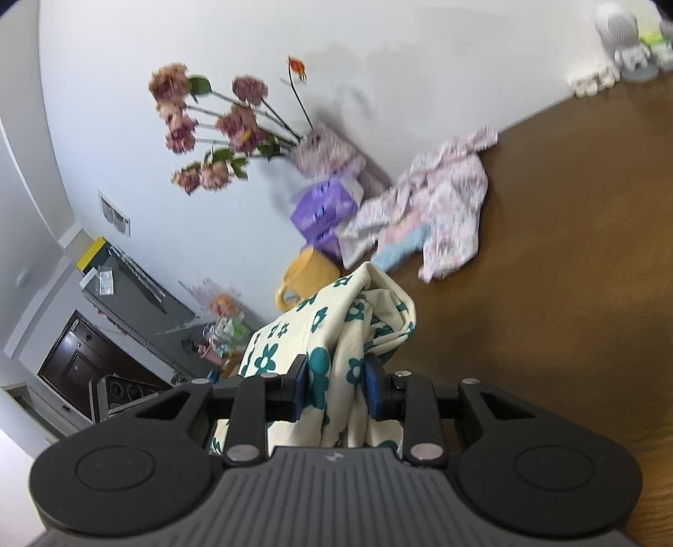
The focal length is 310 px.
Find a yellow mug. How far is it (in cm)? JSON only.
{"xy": [311, 270], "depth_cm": 59.7}
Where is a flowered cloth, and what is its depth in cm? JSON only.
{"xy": [361, 314], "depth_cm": 14.0}
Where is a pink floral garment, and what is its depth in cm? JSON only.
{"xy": [445, 183], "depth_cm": 38.0}
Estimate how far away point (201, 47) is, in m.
0.60
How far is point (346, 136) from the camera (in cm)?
69.7
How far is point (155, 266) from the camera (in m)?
2.27
